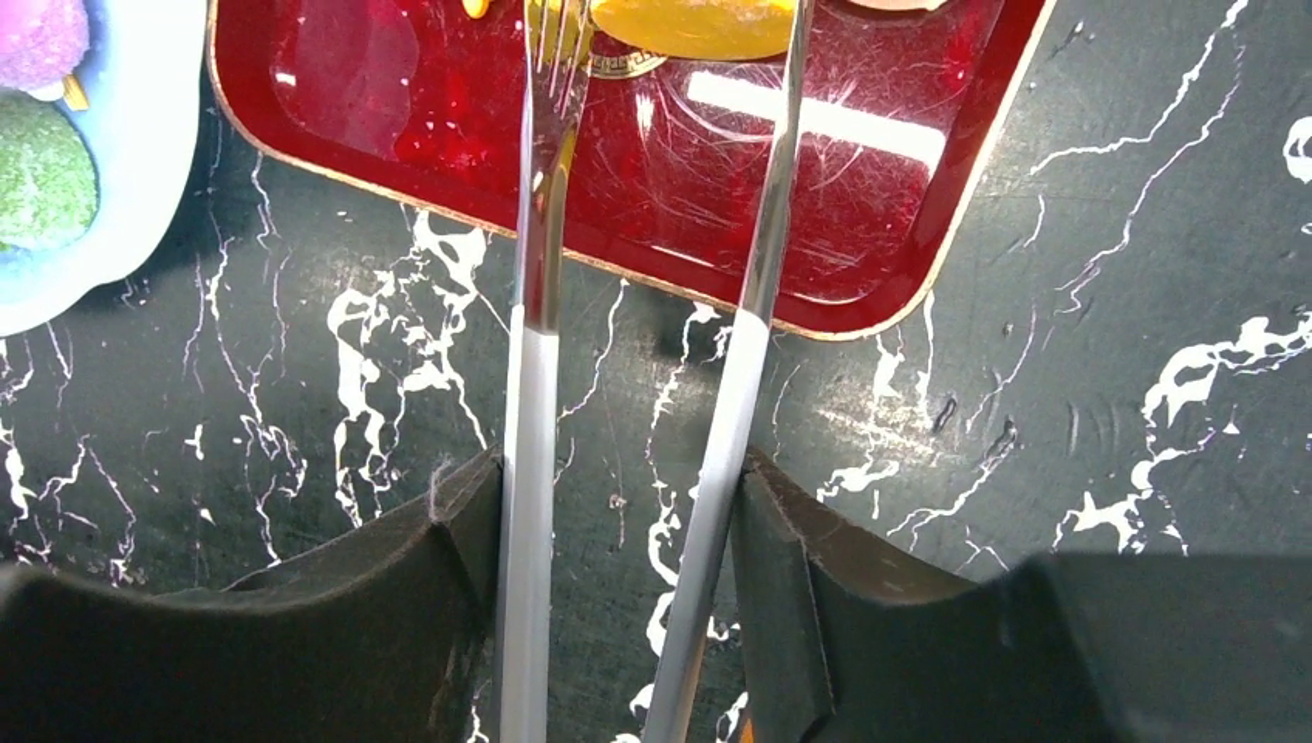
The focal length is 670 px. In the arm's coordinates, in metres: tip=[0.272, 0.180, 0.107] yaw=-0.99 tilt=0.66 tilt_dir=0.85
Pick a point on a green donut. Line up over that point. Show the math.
Green donut: at (47, 171)
Going straight down, the gripper lands at: (684, 365)
Offset right in the image ≈ -0.225 m
Offset up in the image ≈ 0.069 m
Image right, in the arm's axes = (cos(yaw), sin(yaw)) = (cos(-0.99), sin(-0.99)) = (0.549, -0.836)
Image up, in the arm's axes = (-sin(yaw), cos(yaw)) = (0.836, 0.549)
Move = offset right × image right + offset up × image up = -0.225 × (0.549, -0.836) + 0.069 × (0.836, 0.549) = (-0.066, 0.226) m
New position = tip + move = (0.272, 0.180) + (-0.066, 0.226) = (0.206, 0.406) m
Length of the move = √((-0.066)² + 0.226²) = 0.235 m
Lined up already (within 0.02 m)? 0.235 ≥ 0.02, so no
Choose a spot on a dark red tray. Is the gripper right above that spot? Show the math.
Dark red tray: at (367, 85)
Going straight down, the gripper lands at: (684, 365)
Offset right in the image ≈ -0.108 m
Offset up in the image ≈ 0.096 m
Image right, in the arm's axes = (cos(yaw), sin(yaw)) = (cos(-0.99), sin(-0.99)) = (0.549, -0.836)
Image up, in the arm's axes = (-sin(yaw), cos(yaw)) = (0.836, 0.549)
Move = offset right × image right + offset up × image up = -0.108 × (0.549, -0.836) + 0.096 × (0.836, 0.549) = (0.021, 0.143) m
New position = tip + move = (0.272, 0.180) + (0.021, 0.143) = (0.293, 0.323) m
Length of the move = √(0.021² + 0.143²) = 0.145 m
Lined up (within 0.02 m)? 0.145 ≥ 0.02, so no
